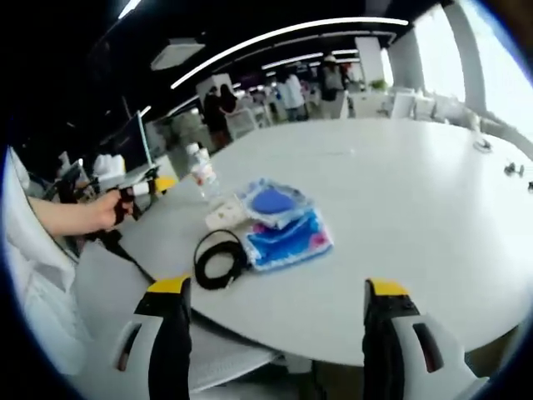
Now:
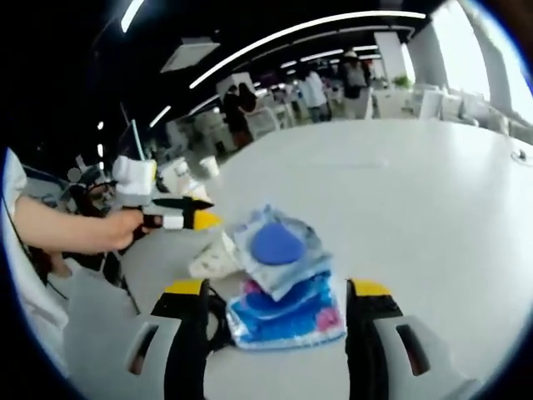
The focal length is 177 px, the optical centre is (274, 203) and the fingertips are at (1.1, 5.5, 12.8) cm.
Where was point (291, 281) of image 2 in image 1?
[288, 217]
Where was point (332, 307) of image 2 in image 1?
[319, 232]
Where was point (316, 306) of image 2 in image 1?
[307, 232]
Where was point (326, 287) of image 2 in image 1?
[314, 215]
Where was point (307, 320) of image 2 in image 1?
[302, 241]
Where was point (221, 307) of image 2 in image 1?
[237, 243]
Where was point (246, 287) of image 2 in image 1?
[254, 228]
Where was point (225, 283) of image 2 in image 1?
[237, 229]
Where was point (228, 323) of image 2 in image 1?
[245, 250]
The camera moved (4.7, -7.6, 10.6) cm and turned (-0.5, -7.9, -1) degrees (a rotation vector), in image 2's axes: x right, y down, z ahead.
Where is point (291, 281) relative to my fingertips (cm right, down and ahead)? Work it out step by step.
In image 1: (288, 217)
Lens distortion: too large to triangulate
Depth by eye ≈ 20.2 cm
Right of the camera ≈ 2.1 cm
Down from the camera ≈ 9.6 cm
From the fingertips = (right, down, depth) − fingertips = (2.1, 9.6, 20.2) − (1.1, 5.5, 12.8) = (1.0, 4.1, 7.4) cm
Between the fingers? no
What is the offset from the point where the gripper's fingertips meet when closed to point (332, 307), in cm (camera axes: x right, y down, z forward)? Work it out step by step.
In image 1: (319, 232)
Lens distortion: too large to triangulate
Depth by eye ≈ 17.5 cm
Right of the camera ≈ 6.9 cm
Down from the camera ≈ 12.4 cm
From the fingertips = (right, down, depth) − fingertips = (6.9, 12.4, 17.5) − (1.1, 5.5, 12.8) = (5.8, 6.9, 4.7) cm
Between the fingers? no
